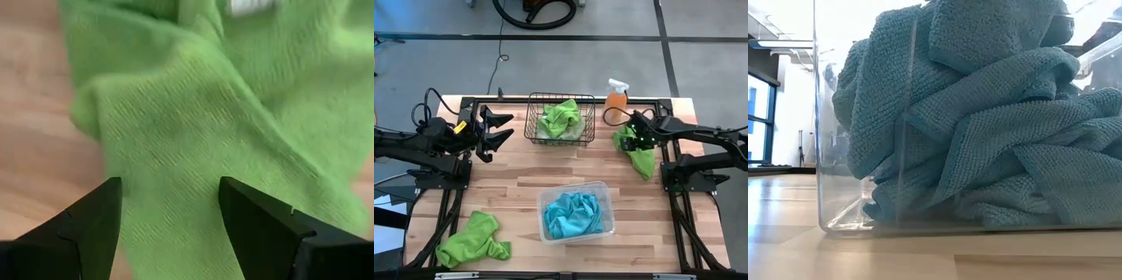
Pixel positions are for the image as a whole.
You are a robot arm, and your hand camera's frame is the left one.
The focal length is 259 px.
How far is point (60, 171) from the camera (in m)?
0.168
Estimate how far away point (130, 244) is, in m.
0.132
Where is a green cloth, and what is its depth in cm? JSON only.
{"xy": [209, 119], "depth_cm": 11.9}
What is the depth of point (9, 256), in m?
0.034
